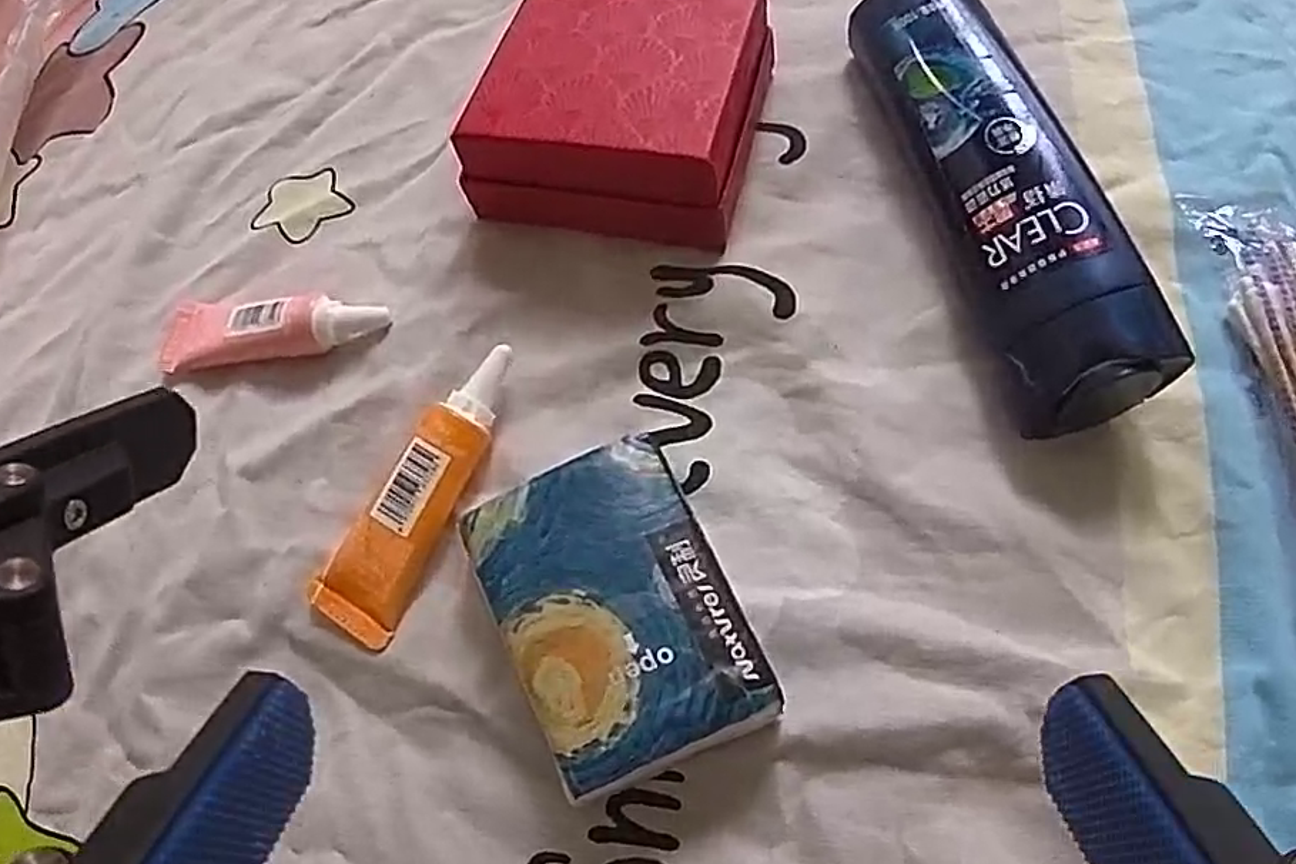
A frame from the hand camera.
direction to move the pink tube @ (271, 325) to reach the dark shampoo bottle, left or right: right
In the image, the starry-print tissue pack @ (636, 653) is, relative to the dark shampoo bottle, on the left.
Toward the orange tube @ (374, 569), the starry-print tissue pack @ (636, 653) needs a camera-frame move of 6.1 centimetres left, 1.0 centimetres up and 2.9 centimetres forward.
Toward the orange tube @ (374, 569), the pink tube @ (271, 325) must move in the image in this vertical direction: down.
